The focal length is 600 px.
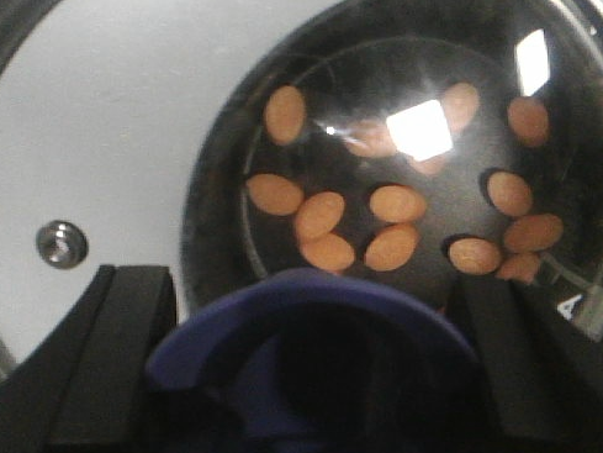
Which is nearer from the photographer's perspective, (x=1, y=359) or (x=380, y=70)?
(x=1, y=359)

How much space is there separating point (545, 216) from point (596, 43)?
0.108m

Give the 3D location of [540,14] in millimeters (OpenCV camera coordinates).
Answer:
(73, -64, 179)

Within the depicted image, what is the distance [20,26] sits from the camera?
146 mm

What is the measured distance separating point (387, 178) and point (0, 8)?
172 millimetres

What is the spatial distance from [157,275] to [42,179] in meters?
0.199

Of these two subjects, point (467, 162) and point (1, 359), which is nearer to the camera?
point (1, 359)

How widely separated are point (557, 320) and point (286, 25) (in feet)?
0.657

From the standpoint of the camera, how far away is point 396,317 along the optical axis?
90 millimetres

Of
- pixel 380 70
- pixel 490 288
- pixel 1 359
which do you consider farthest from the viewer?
pixel 380 70

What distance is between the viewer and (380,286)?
3.52 inches

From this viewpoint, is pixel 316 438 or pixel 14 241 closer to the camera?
pixel 316 438

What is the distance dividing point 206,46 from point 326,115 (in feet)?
0.201

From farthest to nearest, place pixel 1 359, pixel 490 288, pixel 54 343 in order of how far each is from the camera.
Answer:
pixel 1 359, pixel 490 288, pixel 54 343

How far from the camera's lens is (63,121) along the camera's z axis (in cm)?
27.1

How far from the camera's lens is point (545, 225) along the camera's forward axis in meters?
0.273

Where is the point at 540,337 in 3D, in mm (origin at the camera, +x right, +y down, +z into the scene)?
(36, 17, 93)

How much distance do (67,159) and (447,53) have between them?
17.5 cm

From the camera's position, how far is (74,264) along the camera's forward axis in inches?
11.21

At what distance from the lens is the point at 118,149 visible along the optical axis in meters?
0.274

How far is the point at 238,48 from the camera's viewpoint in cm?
26.3

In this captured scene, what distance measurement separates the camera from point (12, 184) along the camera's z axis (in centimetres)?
27.7

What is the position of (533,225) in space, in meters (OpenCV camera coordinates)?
(0.104, -0.001, 0.273)
